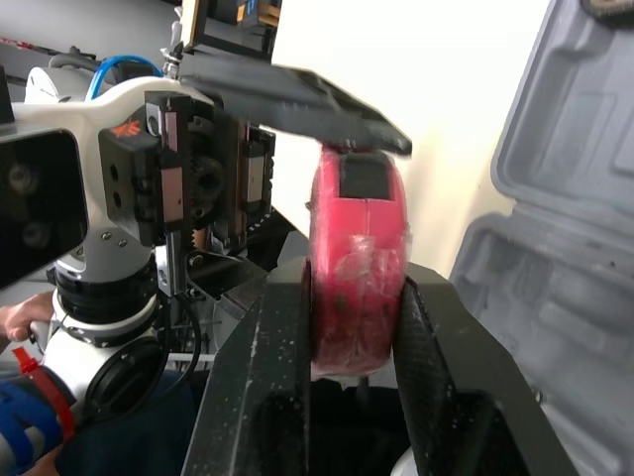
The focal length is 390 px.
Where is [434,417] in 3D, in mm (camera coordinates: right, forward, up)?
(19, 61, -28)

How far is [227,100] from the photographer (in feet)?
0.40

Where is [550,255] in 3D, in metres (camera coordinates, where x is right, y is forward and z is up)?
(0.094, 0.155, -0.005)

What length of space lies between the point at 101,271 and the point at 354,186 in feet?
0.58

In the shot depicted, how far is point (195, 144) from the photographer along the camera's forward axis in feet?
0.45

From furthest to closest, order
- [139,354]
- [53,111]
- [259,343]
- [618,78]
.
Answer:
[139,354], [618,78], [53,111], [259,343]

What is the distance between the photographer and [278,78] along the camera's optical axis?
0.11m

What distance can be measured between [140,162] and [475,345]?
0.10 meters

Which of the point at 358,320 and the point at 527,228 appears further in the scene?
the point at 527,228

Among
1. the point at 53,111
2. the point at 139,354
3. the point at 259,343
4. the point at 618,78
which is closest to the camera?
the point at 259,343

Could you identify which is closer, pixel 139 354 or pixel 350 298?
pixel 350 298

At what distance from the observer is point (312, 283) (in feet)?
0.26

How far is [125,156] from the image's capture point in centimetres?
11.8

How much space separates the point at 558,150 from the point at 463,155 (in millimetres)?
63

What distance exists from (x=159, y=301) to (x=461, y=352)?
0.775ft

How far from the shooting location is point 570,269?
152 mm

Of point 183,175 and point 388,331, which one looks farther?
point 183,175

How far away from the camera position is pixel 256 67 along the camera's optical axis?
0.12 m

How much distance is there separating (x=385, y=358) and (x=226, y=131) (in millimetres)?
97

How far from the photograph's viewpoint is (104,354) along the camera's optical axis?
0.812 ft

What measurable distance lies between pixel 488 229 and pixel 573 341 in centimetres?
5.6

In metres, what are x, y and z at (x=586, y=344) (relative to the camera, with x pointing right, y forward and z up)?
(0.100, 0.142, -0.038)

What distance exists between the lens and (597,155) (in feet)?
0.49
